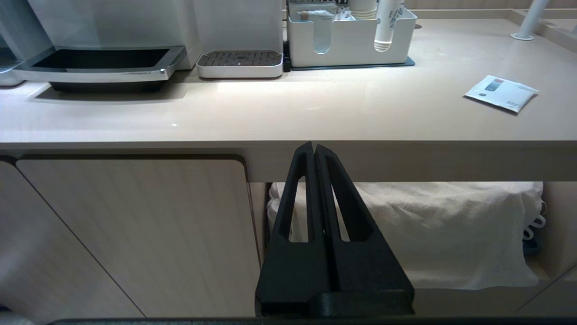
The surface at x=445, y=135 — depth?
0.484 m
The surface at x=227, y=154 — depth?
0.498 m
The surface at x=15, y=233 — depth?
0.661 m
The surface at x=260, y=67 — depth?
0.628 m
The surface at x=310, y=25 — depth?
0.621 m
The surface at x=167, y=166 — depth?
0.500 m
